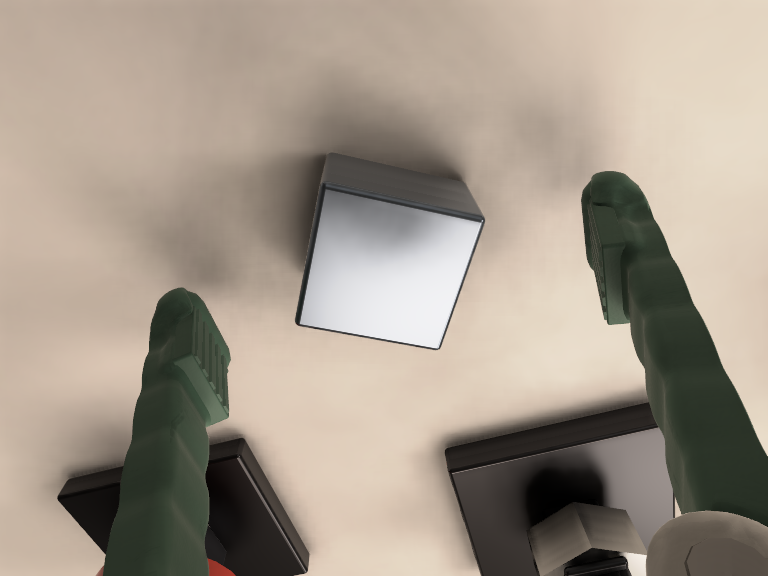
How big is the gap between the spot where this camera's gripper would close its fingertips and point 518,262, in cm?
5.4

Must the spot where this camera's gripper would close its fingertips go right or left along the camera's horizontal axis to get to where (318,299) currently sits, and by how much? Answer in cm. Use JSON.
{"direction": "left", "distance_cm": 2.4}

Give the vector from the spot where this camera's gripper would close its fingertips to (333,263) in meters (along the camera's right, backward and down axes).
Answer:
(-0.018, 0.017, -0.003)

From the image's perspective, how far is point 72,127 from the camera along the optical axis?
0.171 meters

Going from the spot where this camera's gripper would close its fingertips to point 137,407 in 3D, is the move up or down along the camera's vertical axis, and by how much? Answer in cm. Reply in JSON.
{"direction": "down", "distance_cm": 3.4}

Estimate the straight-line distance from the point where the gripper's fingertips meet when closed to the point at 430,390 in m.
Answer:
0.075

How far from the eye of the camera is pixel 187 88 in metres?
0.167

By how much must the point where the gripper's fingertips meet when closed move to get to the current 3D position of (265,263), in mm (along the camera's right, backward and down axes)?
(-48, -21, -4)

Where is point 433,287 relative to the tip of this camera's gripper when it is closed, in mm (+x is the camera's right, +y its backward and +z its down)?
(13, 12, 5)

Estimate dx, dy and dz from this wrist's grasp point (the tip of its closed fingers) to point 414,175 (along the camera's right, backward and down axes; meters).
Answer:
(0.007, 0.002, -0.033)

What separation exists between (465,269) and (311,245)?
0.156 feet

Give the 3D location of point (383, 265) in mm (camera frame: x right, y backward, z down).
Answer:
(0, -160, -7)

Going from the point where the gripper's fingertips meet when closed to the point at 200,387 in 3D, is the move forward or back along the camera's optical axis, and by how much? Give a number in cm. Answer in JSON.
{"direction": "back", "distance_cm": 2.9}

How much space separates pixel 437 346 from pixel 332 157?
0.234 ft

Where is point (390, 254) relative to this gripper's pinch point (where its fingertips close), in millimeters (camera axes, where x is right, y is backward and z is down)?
(-1, 18, -5)

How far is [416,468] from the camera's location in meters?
0.253

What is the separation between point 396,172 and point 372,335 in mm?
54

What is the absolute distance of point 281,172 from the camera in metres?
0.181

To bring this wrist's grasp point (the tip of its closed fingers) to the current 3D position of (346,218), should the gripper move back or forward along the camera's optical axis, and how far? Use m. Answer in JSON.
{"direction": "back", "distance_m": 0.024}

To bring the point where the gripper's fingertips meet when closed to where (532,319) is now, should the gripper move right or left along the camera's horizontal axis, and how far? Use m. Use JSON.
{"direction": "right", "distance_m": 0.058}
